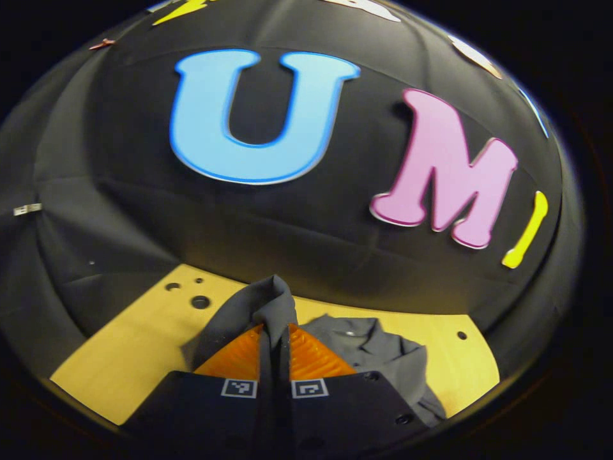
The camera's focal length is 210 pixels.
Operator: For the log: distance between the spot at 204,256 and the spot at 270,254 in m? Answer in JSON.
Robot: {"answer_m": 0.188}
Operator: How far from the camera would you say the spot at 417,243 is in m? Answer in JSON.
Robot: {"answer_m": 0.384}
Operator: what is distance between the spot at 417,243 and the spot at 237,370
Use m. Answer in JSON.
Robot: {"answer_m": 0.412}
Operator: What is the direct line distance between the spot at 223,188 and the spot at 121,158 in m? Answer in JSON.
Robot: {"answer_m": 0.299}
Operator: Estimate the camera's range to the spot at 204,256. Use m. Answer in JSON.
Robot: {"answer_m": 0.475}
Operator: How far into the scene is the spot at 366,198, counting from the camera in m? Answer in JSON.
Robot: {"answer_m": 0.347}
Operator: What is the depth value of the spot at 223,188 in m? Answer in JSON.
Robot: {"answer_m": 0.349}
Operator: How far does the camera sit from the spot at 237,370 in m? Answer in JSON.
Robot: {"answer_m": 0.072}
